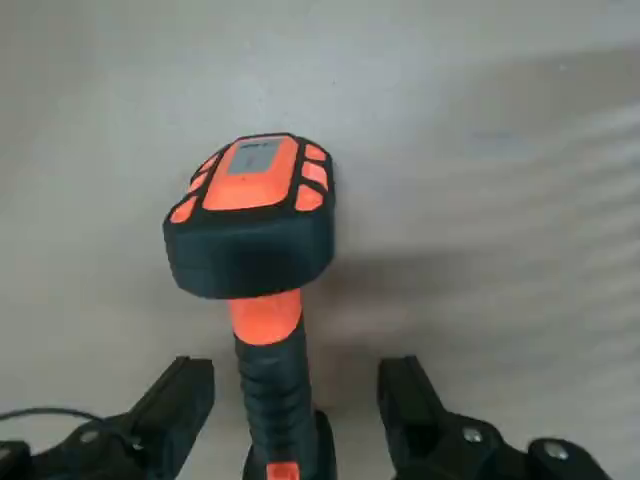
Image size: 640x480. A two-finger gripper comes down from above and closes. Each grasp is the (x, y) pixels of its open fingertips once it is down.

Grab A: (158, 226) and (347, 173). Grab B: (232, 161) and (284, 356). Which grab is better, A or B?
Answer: A

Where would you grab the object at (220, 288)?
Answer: [[152, 225], [358, 193]]

